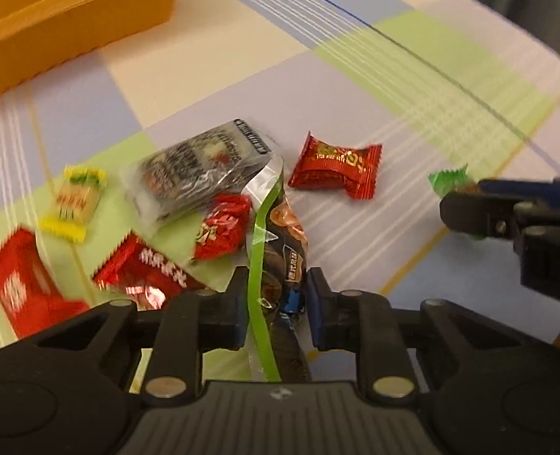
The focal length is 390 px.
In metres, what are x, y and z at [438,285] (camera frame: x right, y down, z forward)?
(0.081, 0.032, 0.187)

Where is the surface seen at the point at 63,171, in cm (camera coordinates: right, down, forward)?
(-14.1, -3.3, 22.3)

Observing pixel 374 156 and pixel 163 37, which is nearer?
pixel 374 156

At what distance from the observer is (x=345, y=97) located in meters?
0.261

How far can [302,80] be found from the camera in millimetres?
271

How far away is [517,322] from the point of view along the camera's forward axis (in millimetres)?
175

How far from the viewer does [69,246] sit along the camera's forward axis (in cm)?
19.5

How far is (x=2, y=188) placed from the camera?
0.214 metres

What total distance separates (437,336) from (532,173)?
0.684ft

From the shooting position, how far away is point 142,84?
0.267m

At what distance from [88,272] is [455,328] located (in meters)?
0.177

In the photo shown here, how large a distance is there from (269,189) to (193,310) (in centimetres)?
8.6

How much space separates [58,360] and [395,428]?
0.204ft

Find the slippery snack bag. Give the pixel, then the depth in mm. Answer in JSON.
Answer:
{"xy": [275, 258], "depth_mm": 153}

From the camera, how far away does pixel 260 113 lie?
9.90 inches

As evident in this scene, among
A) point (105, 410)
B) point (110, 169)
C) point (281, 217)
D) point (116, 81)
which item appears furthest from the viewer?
point (116, 81)

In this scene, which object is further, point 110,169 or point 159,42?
point 159,42

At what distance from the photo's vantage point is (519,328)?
0.173 metres
